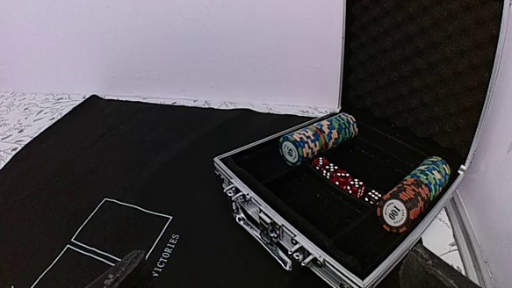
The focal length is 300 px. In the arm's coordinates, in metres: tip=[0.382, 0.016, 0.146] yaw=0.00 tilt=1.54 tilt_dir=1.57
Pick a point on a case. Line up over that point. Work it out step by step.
Case: pixel (423, 38)
Going straight down, the gripper lands: below the picture
Offset right in the picture: about 0.165 m
Offset up in the picture: about 0.240 m
Picture right, in the arm's axes = (cos(yaw), sin(yaw)) = (cos(0.00), sin(0.00)) = (1.000, 0.000)
Picture up, in the arm's axes = (-sin(yaw), cos(yaw)) = (0.000, 1.000)
Move = offset right * picture right + offset up * picture up = 0.165 * (1.000, 0.000) + 0.240 * (0.000, 1.000) = (0.165, 0.240) m
Target = tip + move = (0.382, 0.016) + (0.165, 0.240) = (0.547, 0.256) m
Distance to move = sqrt(0.165^2 + 0.240^2) = 0.291 m
Lined up before the move (within 0.02 m)? 0.291 >= 0.02, so no
